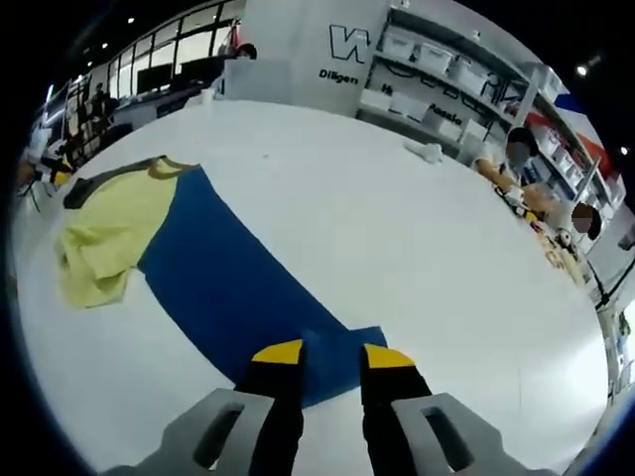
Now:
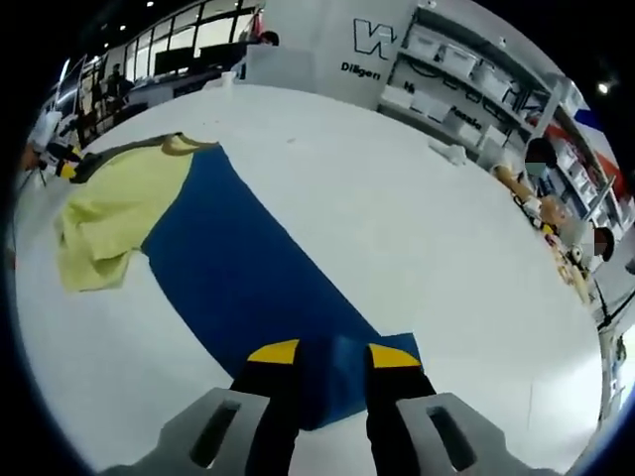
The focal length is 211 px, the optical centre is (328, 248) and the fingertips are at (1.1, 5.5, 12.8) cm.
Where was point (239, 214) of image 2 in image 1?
[220, 232]
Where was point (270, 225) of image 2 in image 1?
[251, 242]
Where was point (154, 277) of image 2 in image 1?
[151, 291]
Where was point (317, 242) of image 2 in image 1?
[291, 252]
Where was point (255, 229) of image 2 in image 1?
[235, 245]
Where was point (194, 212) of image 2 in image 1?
[181, 232]
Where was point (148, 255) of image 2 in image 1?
[144, 272]
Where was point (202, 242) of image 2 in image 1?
[190, 258]
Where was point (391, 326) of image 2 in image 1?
[360, 322]
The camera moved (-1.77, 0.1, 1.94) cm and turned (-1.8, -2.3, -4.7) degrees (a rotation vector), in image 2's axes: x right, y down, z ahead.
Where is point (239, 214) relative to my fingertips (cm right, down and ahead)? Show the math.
Same point in image 1: (220, 232)
Lens distortion: small
Corrected for the turn = (220, 232) rotated by (1.8, 2.3, 4.7) degrees = (232, 217)
Shift in x = 232 - 239 = -7 px, too small to triangulate
Estimated depth ~ 20.4 cm
Right of the camera ~ -9.3 cm
Down from the camera ~ -3.5 cm
From the fingertips = (right, down, depth) - fingertips = (-9.3, -3.5, 20.4) - (1.1, 5.5, 12.8) = (-10.4, -9.0, 7.6) cm
Would the fingertips close on that exact spot? no
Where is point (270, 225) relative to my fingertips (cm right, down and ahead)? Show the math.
Same point in image 1: (251, 242)
Lens distortion: too large to triangulate
Estimated depth ~ 20.5 cm
Right of the camera ~ -5.9 cm
Down from the camera ~ -2.3 cm
From the fingertips = (right, down, depth) - fingertips = (-5.9, -2.3, 20.5) - (1.1, 5.5, 12.8) = (-7.0, -7.8, 7.7) cm
Would the fingertips close on that exact spot? no
